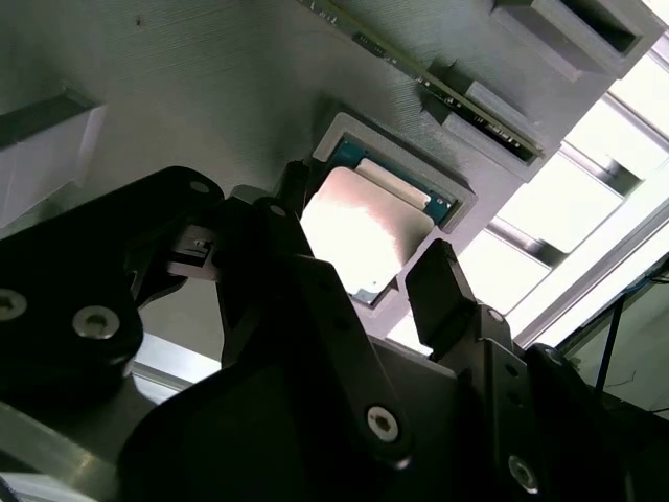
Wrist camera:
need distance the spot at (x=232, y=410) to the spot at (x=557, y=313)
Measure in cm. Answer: Looks like 17.9 centimetres.
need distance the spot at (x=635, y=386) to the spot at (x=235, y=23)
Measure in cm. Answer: Looks like 155.0 centimetres.
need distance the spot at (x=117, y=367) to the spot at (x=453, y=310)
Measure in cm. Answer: Looks like 9.3 centimetres.
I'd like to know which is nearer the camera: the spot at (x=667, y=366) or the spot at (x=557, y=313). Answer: Should be the spot at (x=557, y=313).
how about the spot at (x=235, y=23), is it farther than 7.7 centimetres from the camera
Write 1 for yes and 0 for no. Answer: 1
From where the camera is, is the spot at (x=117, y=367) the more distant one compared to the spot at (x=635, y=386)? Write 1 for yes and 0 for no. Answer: 0
